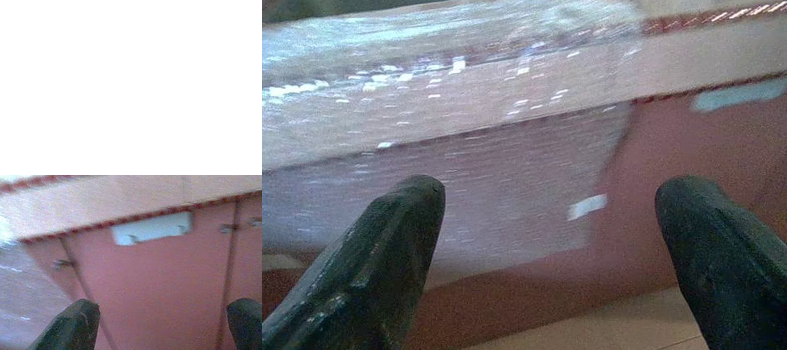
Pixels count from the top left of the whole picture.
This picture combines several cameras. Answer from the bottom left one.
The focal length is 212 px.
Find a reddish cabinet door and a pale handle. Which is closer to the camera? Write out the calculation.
Reddish cabinet door: at (153, 300), depth ~ 56.2 cm
Pale handle: at (150, 228), depth ~ 40.4 cm
Comparison: 40.4 < 56.2
Closer: pale handle
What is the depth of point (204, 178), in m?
0.33
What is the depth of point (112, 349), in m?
0.70
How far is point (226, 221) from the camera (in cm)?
42.5
